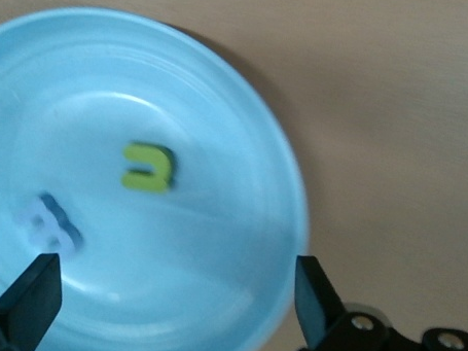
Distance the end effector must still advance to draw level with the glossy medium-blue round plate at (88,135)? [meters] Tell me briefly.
The glossy medium-blue round plate is 0.040 m ahead.
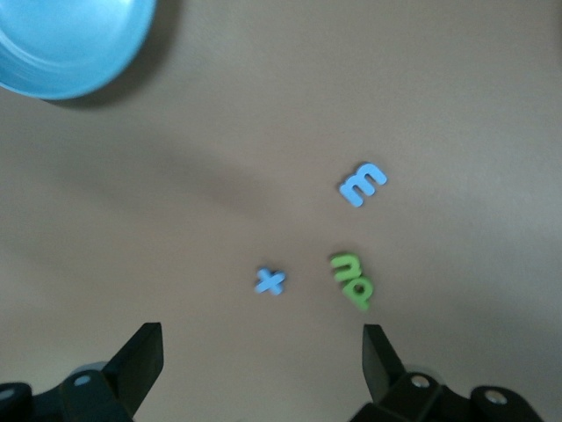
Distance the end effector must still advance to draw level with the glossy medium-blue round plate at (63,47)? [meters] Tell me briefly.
The glossy medium-blue round plate is 0.135 m ahead.
